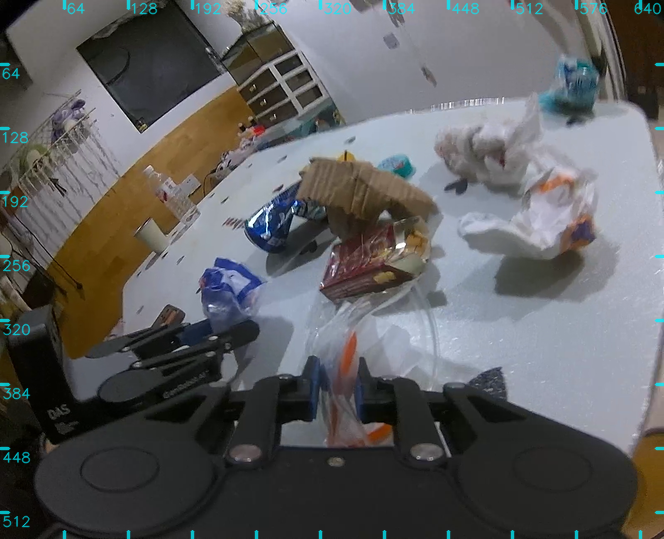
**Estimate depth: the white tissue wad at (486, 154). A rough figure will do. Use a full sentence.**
The white tissue wad at (486, 154) has a depth from the camera of 9 inches.

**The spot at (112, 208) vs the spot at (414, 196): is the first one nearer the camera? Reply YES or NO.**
NO

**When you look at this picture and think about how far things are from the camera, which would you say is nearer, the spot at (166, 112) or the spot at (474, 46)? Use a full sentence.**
Of the spot at (166, 112) and the spot at (474, 46), the lower depth value goes to the spot at (474, 46).

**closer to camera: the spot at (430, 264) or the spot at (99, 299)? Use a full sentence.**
When the spot at (430, 264) and the spot at (99, 299) are compared by distance to the camera, the closer is the spot at (430, 264).

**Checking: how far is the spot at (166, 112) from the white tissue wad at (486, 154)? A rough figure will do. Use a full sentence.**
The direct distance between the spot at (166, 112) and the white tissue wad at (486, 154) works out to 70 inches.

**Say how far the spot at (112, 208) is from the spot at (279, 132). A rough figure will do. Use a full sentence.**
The distance separating the spot at (112, 208) and the spot at (279, 132) is roughly 38 inches.

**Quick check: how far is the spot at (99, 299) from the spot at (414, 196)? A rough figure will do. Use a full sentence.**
The segment joining the spot at (99, 299) and the spot at (414, 196) has a length of 67 inches.

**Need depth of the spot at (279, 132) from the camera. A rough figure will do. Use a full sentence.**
In this image, the depth of the spot at (279, 132) is roughly 50 inches.

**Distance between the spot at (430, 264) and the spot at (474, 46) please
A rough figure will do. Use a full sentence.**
The direct distance between the spot at (430, 264) and the spot at (474, 46) works out to 37 inches.

